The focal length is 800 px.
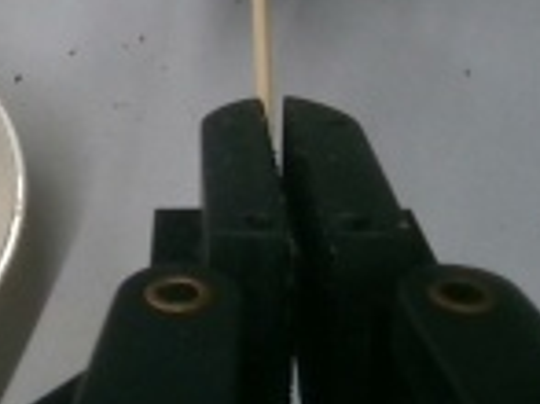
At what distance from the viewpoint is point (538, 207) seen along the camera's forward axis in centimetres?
15.6

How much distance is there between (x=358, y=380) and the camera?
7.8 cm

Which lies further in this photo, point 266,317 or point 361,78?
point 361,78

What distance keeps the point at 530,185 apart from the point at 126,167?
0.08 m

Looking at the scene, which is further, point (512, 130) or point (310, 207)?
point (512, 130)

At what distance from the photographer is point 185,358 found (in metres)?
0.06

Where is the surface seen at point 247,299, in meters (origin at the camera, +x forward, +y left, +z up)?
(0.077, 0.002, -0.009)

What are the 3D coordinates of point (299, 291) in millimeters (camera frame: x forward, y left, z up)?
(85, -3, -9)

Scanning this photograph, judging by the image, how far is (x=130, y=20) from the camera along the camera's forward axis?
16.1 cm

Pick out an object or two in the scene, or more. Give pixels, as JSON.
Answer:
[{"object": "thin wooden skewer", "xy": [258, 31]}]

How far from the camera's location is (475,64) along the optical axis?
0.16 m

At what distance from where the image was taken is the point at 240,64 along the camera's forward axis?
0.16 meters

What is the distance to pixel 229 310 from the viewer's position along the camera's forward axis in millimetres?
68

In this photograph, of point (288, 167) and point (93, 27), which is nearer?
point (288, 167)

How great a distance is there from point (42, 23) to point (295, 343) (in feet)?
0.34

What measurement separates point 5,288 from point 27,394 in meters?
0.02

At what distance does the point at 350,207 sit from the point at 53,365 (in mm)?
86

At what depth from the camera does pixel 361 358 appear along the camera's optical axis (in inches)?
3.05
